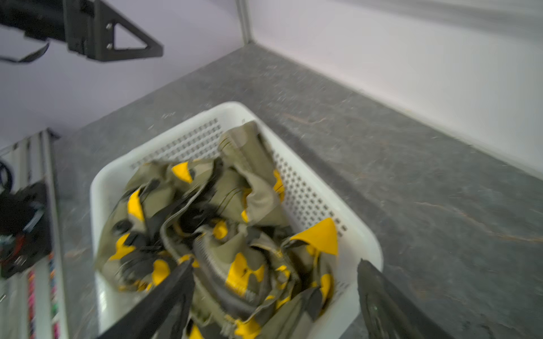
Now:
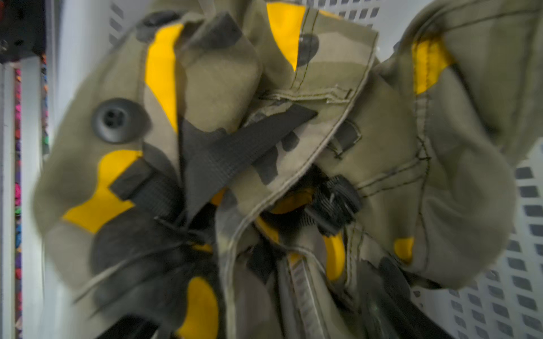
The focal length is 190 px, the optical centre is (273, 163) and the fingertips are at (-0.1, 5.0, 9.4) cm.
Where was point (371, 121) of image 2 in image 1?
[220, 184]
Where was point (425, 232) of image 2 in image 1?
[249, 208]
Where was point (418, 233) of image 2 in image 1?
[247, 210]
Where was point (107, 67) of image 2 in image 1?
[113, 214]
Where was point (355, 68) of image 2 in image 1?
[208, 171]
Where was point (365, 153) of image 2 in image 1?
[218, 194]
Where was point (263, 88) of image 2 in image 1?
[177, 196]
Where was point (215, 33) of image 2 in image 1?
[150, 186]
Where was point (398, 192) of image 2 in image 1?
[231, 201]
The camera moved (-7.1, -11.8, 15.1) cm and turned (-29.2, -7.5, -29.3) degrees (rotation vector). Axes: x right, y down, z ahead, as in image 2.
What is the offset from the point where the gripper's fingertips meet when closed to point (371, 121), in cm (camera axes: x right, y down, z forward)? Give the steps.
Match in image 1: (220, 184)
Lens distortion: small
Without the rotation = (220, 184) rotated by (29.2, 7.5, 29.3) degrees = (264, 62)
Shift in x = 264 − 371 = -107 px
Pixels from centre = 264 − 273 = -9 px
Depth = (focal length × move right − pixels from centre × move ahead) ÷ shift = (190 × (-7.1) − (-9) × 15.1) ÷ (-107) = (-1349 − (-135.9)) ÷ (-107) = -1213.1 ÷ (-107) = 11.3 cm
Right of the camera = (x − centre x) × depth ÷ focal length = (371 − 273) × 11.3 ÷ 190 = 5.8 cm
Down from the camera = (y − centre y) × depth ÷ focal length = (121 − 163) × 11.3 ÷ 190 = -2.5 cm
Offset = (right, down, depth) − fingertips = (5.8, -2.5, 11.3) − (-0.1, 5.0, 9.4) = (5.9, -7.5, 1.9) cm
Between the fingers? no
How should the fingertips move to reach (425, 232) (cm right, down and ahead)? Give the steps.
Match in image 1: (249, 208)
Lens distortion: small
Without the rotation = (249, 208) rotated by (29.2, 7.5, 29.3) degrees = (279, 102)
Shift in x = 279 − 425 = -146 px
Pixels from centre = 279 − 273 = 6 px
Depth = (focal length × move right − pixels from centre × move ahead) ÷ shift = (190 × (-7.1) − 6 × 15.1) ÷ (-146) = (-1349 − 90.6) ÷ (-146) = -1439.6 ÷ (-146) = 9.9 cm
Right of the camera ≈ 7.9 cm
Down from the camera ≈ 3.3 cm
Offset = (right, down, depth) − fingertips = (7.9, 3.3, 9.9) − (-0.1, 5.0, 9.4) = (8.0, -1.7, 0.5) cm
Between the fingers? no
